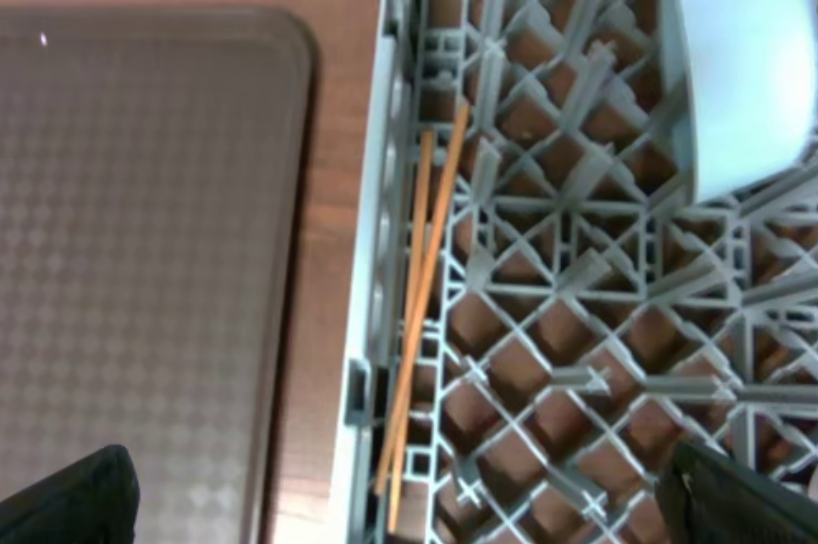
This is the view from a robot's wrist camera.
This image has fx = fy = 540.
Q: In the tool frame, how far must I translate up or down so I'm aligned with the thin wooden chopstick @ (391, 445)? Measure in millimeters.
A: The gripper's vertical error to the thin wooden chopstick @ (391, 445), expressed in its own frame, is 130 millimeters down.
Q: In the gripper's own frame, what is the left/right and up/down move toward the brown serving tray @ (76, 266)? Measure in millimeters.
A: The alignment correction needed for the brown serving tray @ (76, 266) in gripper coordinates is 215 millimeters left and 63 millimeters down.
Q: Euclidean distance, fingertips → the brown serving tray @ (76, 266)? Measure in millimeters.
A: Estimated at 348 millimeters.
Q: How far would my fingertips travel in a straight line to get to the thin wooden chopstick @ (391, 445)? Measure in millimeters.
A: About 210 millimeters from the thin wooden chopstick @ (391, 445).
